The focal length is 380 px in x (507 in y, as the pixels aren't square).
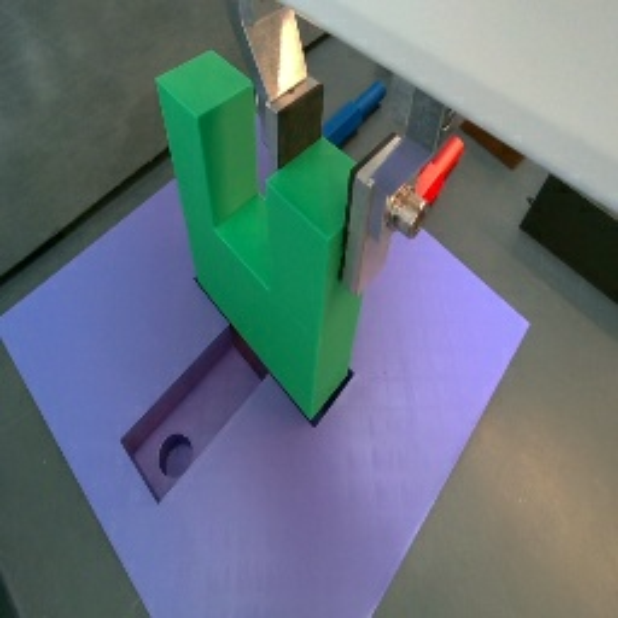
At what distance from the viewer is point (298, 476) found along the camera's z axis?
0.191 metres

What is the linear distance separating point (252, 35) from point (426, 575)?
22.9 cm

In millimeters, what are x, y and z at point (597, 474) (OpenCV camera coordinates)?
(198, 82, 250)

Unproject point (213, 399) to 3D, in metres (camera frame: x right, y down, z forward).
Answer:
(-0.053, 0.040, 0.228)

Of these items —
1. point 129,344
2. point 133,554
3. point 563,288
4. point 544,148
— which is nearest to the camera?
point 544,148

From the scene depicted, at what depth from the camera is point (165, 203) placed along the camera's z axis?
0.857ft

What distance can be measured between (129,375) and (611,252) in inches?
13.92

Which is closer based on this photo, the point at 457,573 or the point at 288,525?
the point at 288,525

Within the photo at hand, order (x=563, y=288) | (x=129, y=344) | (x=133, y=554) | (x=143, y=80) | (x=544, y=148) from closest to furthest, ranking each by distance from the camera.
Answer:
(x=544, y=148), (x=133, y=554), (x=129, y=344), (x=563, y=288), (x=143, y=80)

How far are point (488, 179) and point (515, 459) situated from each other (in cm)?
20.5

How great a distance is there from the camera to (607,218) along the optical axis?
28.3 centimetres

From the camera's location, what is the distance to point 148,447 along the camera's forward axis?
214mm

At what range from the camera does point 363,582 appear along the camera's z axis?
6.80 inches

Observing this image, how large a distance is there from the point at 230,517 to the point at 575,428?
0.791 ft

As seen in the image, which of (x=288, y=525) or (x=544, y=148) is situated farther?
(x=288, y=525)

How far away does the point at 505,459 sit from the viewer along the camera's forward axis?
9.94 inches

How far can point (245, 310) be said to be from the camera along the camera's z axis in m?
0.195

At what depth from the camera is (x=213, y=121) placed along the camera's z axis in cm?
15.6

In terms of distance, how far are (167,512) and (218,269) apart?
94mm

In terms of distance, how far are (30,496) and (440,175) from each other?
0.357m

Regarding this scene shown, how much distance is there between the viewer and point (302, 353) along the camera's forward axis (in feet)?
0.549

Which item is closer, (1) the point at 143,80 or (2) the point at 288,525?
(2) the point at 288,525

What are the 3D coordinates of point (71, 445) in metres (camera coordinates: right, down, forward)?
(-0.118, 0.052, 0.192)
